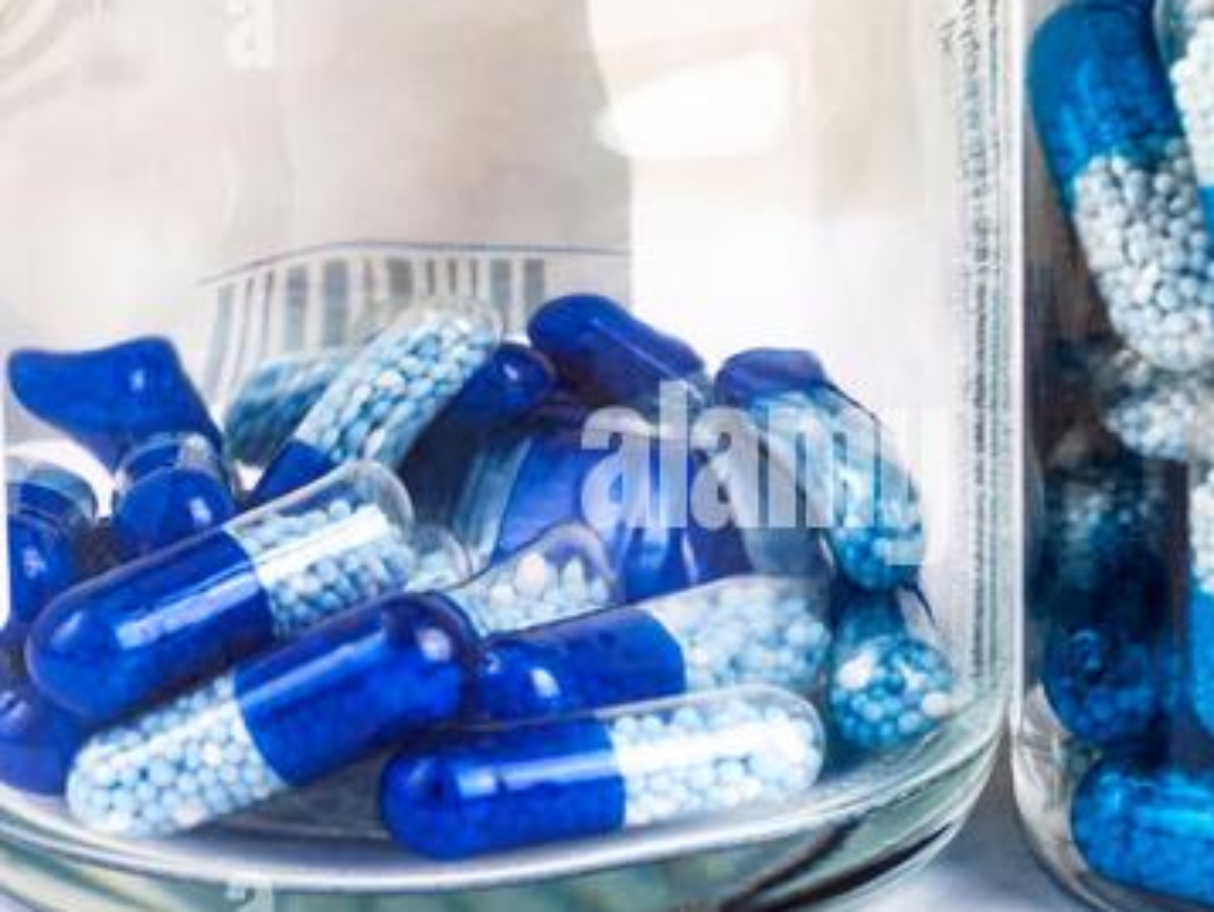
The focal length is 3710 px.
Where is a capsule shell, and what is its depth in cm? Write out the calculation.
Position in the image: (603, 774)
Endpoints: (382, 811), (821, 736)
Span in pixels = √((821 - 382)² + (811 - 736)²) = 445 px
True span ≈ 2.0 cm
Distance = focal length × true span / span in pixels = 3710 × 2.0 / 445 = 16.7 cm
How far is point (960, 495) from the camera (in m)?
0.190
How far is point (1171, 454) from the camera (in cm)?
17.4
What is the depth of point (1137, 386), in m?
0.175
